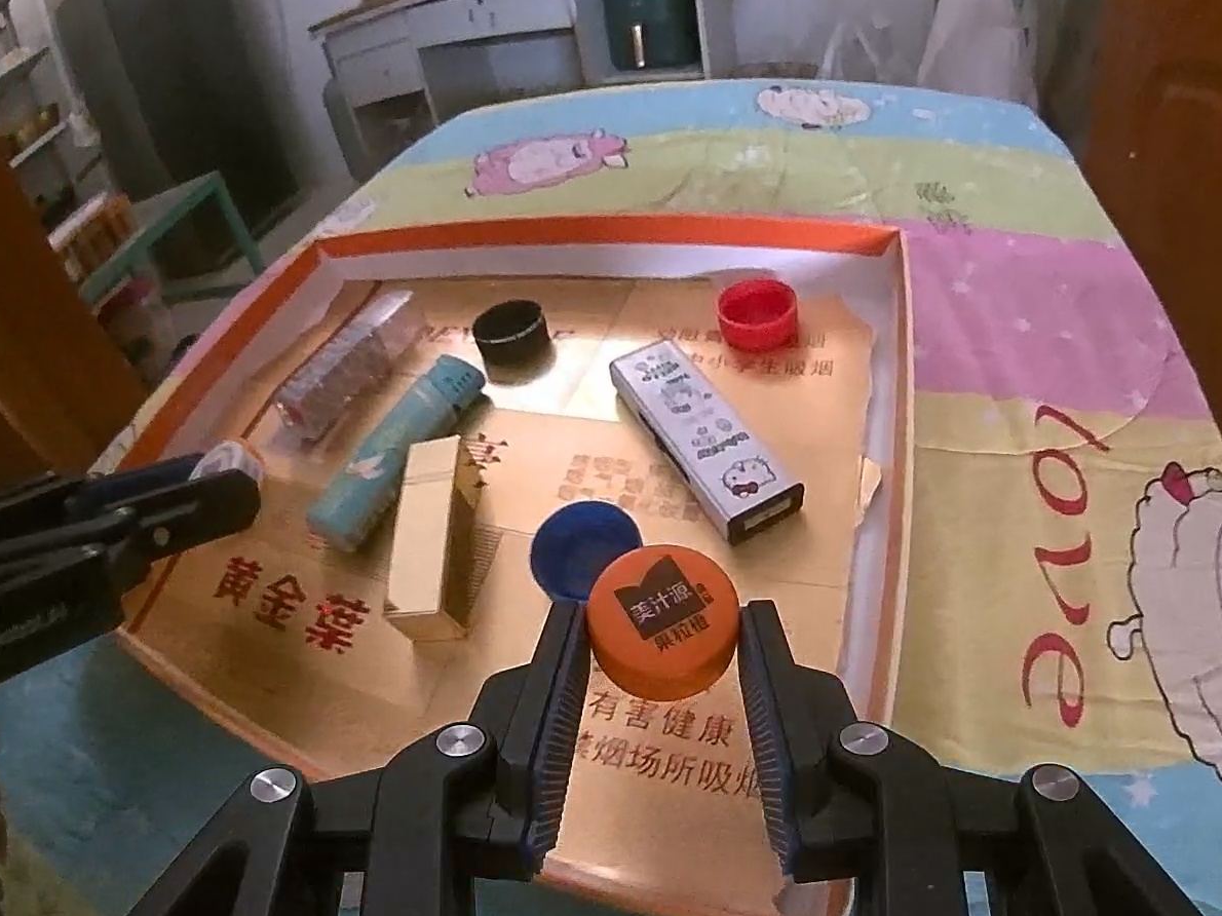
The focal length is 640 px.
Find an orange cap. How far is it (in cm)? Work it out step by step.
Pixel: (665, 606)
Edges: (658, 701), (665, 546)
Size in pixels = sqrt((665 - 658)^2 + (701 - 546)^2) = 155 px
Physical size: about 3.1 cm
Depth = focal length * physical size / size in pixels = 640 * 3.1 / 155 = 12.8 cm
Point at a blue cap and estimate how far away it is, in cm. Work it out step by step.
Pixel: (585, 537)
Edges: (540, 586), (618, 507)
Size in pixels = sqrt((618 - 540)^2 + (586 - 507)^2) = 111 px
Physical size: about 3.0 cm
Depth = focal length * physical size / size in pixels = 640 * 3.0 / 111 = 17.3 cm
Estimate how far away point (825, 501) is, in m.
0.182
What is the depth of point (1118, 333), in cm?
22.0
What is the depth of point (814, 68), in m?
1.604
